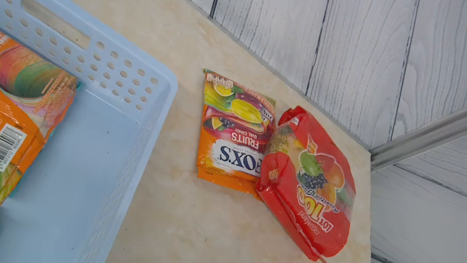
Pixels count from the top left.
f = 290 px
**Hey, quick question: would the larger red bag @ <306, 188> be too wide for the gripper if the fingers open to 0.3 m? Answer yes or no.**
No.

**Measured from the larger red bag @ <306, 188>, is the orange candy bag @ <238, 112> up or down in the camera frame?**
Up.

